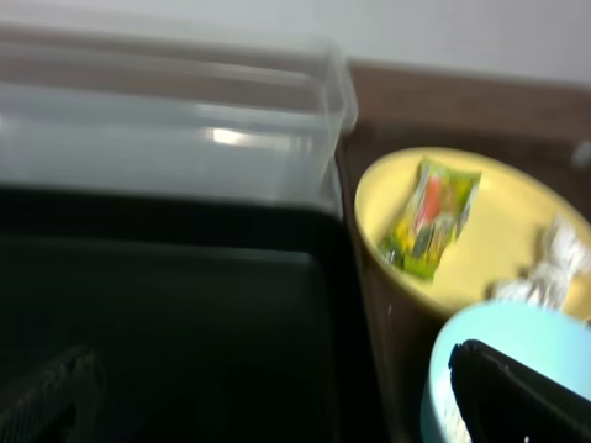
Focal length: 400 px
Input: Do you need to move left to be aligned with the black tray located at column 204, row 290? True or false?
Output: true
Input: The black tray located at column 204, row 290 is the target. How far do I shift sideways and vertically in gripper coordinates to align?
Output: left by 0.044 m and down by 0.079 m
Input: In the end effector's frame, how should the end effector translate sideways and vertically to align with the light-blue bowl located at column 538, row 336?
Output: right by 0.151 m and down by 0.086 m
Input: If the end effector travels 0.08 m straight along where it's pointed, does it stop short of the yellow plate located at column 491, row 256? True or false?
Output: true
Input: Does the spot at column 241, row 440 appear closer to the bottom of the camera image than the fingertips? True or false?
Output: true
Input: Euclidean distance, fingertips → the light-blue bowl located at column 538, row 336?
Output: 0.202 m
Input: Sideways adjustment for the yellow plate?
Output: right by 0.165 m
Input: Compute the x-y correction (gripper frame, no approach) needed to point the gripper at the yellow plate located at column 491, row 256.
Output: right by 0.165 m and down by 0.085 m
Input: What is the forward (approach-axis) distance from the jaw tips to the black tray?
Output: 0.139 m
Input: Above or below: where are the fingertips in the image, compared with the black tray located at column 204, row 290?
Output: below
